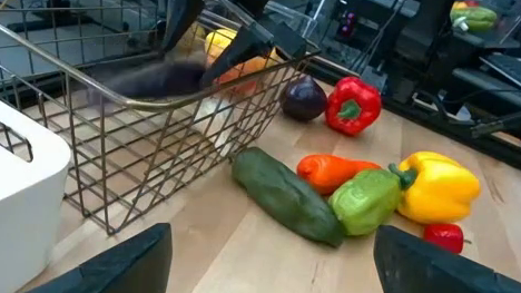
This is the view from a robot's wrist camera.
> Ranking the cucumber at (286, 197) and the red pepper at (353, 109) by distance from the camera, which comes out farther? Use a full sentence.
From the camera's viewpoint, the farther of the cucumber at (286, 197) and the red pepper at (353, 109) is the red pepper.
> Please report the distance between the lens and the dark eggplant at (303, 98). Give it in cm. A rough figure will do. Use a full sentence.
The camera sees the dark eggplant at (303, 98) at a depth of 50 cm.
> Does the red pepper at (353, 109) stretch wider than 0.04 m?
yes
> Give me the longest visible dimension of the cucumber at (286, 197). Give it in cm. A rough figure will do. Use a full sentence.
In the real world, the longest dimension of the cucumber at (286, 197) is about 13 cm.
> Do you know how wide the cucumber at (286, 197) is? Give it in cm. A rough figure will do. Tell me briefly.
Measured across, the cucumber at (286, 197) comes to 4 cm.
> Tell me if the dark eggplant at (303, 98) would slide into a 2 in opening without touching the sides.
no
